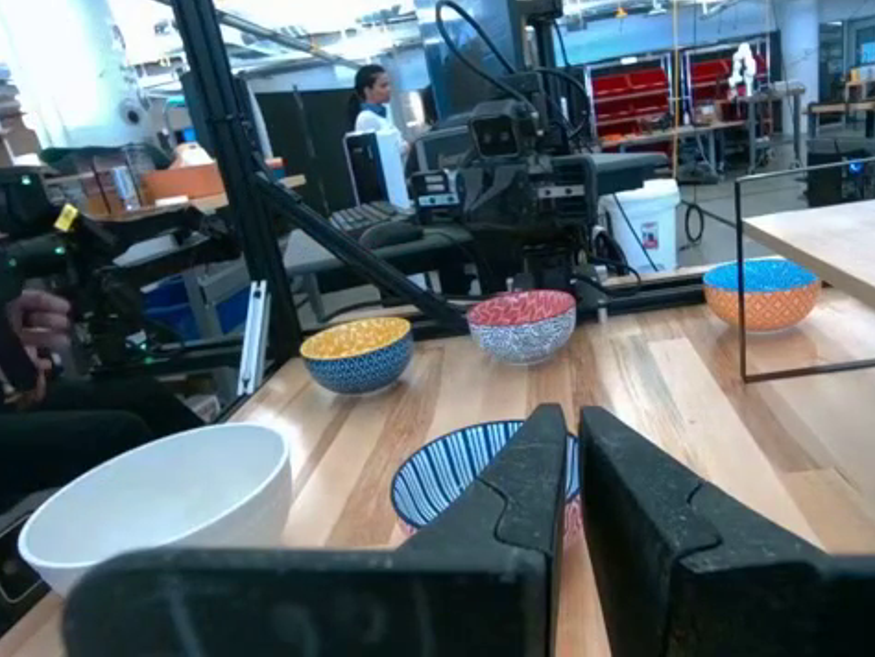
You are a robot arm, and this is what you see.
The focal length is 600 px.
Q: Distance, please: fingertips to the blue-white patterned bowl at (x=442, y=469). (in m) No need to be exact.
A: 0.30 m
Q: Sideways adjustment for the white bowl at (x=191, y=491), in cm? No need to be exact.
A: left 23 cm
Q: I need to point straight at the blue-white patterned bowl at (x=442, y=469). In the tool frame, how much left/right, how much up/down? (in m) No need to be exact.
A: left 0.06 m and down 0.17 m
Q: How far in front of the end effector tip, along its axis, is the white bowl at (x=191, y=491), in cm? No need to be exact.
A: 24 cm
